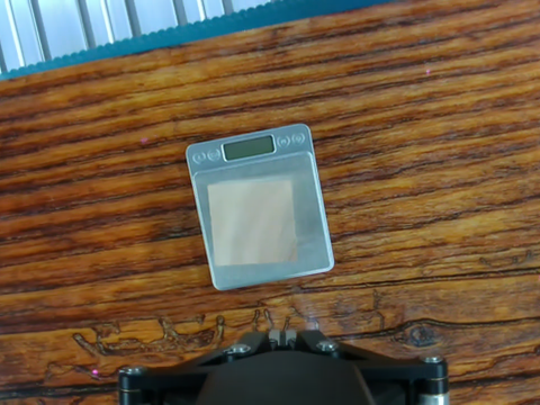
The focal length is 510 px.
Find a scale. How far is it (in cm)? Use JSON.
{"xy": [253, 169], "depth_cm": 42.3}
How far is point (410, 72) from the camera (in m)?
0.424
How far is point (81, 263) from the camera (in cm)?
44.6
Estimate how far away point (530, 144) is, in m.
0.427
